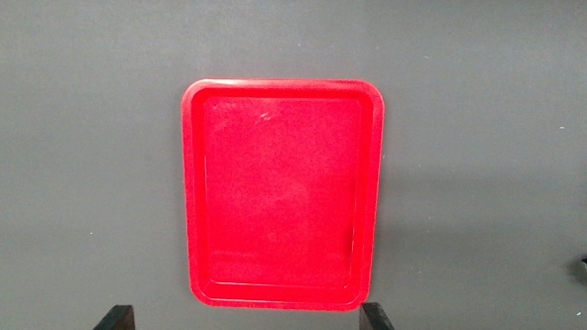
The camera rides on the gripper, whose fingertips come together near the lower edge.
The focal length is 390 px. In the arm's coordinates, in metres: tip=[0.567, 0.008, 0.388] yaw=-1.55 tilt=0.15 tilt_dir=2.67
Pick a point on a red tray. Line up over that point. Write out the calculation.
Red tray: pixel (282, 154)
Going straight down, the gripper lands at: (284, 168)
Gap right in the picture ≈ -0.004 m
Gap up in the picture ≈ 0.020 m
Picture right, in the arm's axes = (cos(yaw), sin(yaw)) = (cos(-1.55), sin(-1.55)) = (0.021, -1.000)
Picture up, in the arm's axes = (-sin(yaw), cos(yaw)) = (1.000, 0.021)
Move = gap right × picture right + gap up × picture up = -0.004 × (0.021, -1.000) + 0.020 × (1.000, 0.021) = (0.020, 0.004) m
New position = tip + move = (0.567, 0.008) + (0.020, 0.004) = (0.587, 0.012) m
Distance to move = √(0.020² + 0.004²) = 0.02040 m
Already lined up (within 0.02 m)? 0.02040 ≥ 0.02, so no
